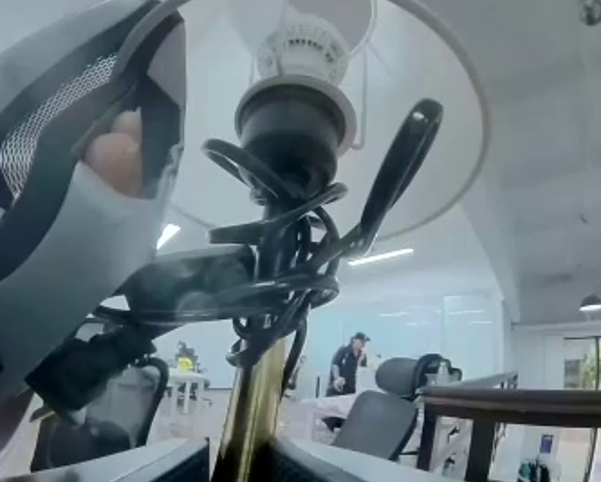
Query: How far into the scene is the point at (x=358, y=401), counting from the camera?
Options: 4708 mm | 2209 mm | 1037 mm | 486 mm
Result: 1037 mm
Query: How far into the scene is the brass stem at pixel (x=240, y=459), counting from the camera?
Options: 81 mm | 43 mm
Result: 81 mm
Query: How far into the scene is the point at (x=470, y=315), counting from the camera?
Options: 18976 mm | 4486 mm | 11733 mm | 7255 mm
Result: 4486 mm
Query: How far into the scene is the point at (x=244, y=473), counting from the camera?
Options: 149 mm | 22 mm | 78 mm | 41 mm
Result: 78 mm
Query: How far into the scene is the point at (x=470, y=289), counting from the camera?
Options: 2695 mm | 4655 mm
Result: 4655 mm
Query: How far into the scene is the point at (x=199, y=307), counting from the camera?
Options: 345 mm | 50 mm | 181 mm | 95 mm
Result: 95 mm
